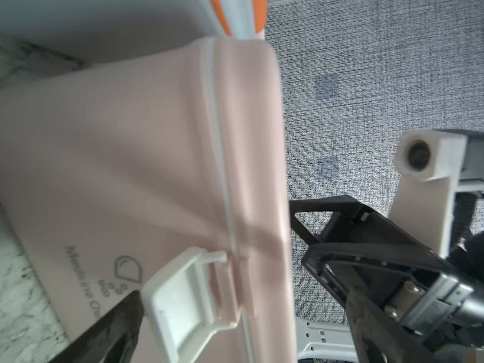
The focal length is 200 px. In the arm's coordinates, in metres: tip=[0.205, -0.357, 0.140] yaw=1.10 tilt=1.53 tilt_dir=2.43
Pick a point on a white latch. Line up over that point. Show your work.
White latch: at (184, 313)
Where the gripper would land: (8, 316)
Error right in the image: about -0.011 m, ignoring height (the point only appears right of the landing spot because of the viewpoint)
Error up in the image: about -0.008 m
Image right, in the arm's axes = (cos(yaw), sin(yaw)) = (cos(1.10), sin(1.10)) = (0.454, 0.891)
Image up, in the arm's axes = (-sin(yaw), cos(yaw)) = (-0.891, 0.454)
Move = error right * image right + error up * image up = -0.011 * (0.454, 0.891) + (-0.008) * (-0.891, 0.454) = (0.002, -0.013) m
New position = tip + move = (0.205, -0.357) + (0.002, -0.013) = (0.207, -0.370) m
Length of the move = sqrt(0.002^2 + (-0.013)^2) = 0.013 m
Lined up already (within 0.02 m)? 0.013 < 0.02, so yes
